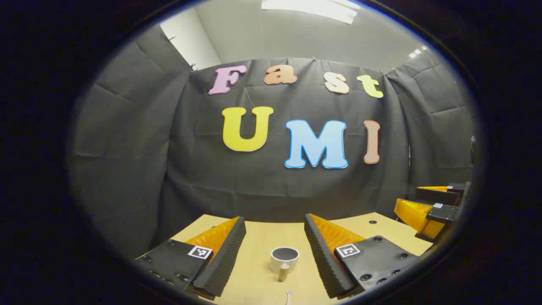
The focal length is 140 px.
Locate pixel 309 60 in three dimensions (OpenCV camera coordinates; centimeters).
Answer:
(27.9, -80.1, 73.7)

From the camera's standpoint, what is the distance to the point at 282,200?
0.686 metres

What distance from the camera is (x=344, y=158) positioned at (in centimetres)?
67.2

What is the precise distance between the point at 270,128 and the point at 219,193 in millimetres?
500

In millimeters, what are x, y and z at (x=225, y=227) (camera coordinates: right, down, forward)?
(-45, 78, 108)

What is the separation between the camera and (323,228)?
10.1 cm

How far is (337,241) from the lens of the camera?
0.075 m

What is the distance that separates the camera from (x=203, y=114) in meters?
0.742

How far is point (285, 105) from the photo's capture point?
72.2 cm

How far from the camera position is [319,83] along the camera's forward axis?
0.721 m

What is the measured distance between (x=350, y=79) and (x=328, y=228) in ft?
3.453

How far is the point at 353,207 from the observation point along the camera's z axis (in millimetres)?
649

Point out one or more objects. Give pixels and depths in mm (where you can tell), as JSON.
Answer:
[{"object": "wooden desktop", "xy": [262, 237], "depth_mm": 437}, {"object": "white cup", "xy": [284, 259]}, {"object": "toothbrush", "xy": [289, 294]}]

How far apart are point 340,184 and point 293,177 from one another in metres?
0.279

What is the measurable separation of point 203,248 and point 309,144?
682mm
